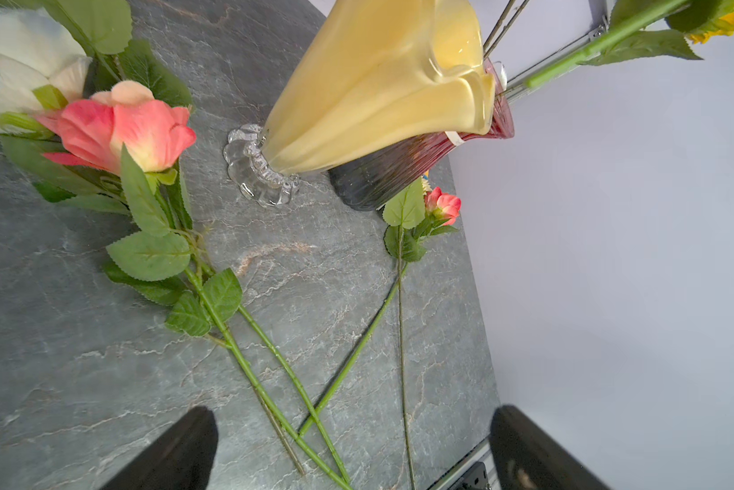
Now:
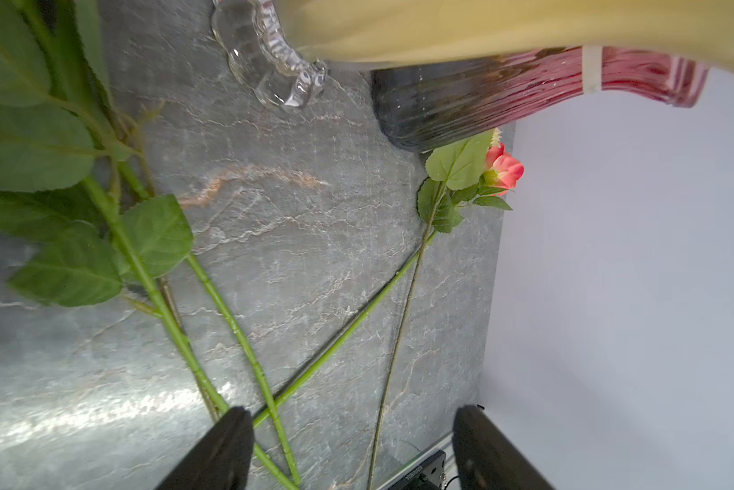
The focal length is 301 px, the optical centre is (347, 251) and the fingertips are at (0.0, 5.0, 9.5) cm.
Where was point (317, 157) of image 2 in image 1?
[304, 231]
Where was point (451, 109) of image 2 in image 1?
[389, 172]
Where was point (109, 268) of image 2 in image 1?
[202, 316]
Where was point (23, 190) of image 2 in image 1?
[160, 279]
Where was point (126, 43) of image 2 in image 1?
[188, 196]
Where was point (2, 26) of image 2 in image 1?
[151, 204]
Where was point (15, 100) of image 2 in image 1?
[159, 234]
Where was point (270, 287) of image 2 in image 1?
[292, 324]
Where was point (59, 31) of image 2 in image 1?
[169, 200]
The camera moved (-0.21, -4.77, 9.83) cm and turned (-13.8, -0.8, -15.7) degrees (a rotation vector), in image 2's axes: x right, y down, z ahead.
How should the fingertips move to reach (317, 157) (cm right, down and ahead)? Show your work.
Match in image 1: (304, 231)
Lens distortion: small, but non-square pixels can throw off triangulation
Estimated depth ≈ 24.6 cm
Right of the camera ≈ -2.5 cm
Down from the camera ≈ -7.2 cm
Offset = (right, down, depth) - fingertips = (-2.5, -7.2, 24.6) - (0.0, 5.0, 9.5) = (-2.5, -12.2, 15.1) cm
Would closing now pinch that exact spot? no
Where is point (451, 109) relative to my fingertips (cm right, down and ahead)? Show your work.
Match in image 1: (389, 172)
Lens distortion: small, but non-square pixels can throw off triangulation
Estimated depth ≈ 25.8 cm
Right of the camera ≈ 8.9 cm
Down from the camera ≈ -11.4 cm
Offset = (right, down, depth) - fingertips = (8.9, -11.4, 25.8) - (0.0, 5.0, 9.5) = (8.9, -16.4, 16.3) cm
Would closing now pinch that exact spot? no
